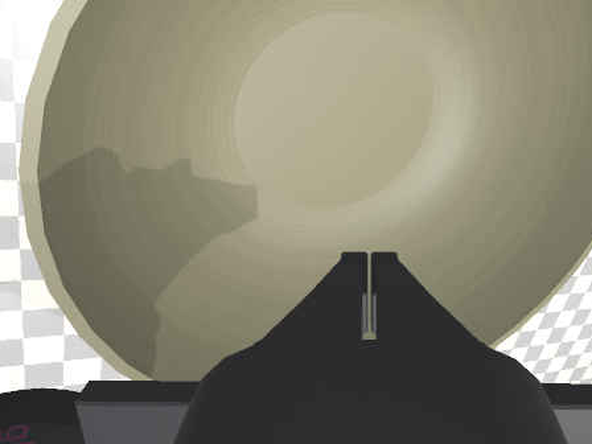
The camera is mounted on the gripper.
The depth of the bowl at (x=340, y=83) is 165 millimeters.
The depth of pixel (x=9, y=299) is 180 millimeters.
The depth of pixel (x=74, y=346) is 197 millimeters.
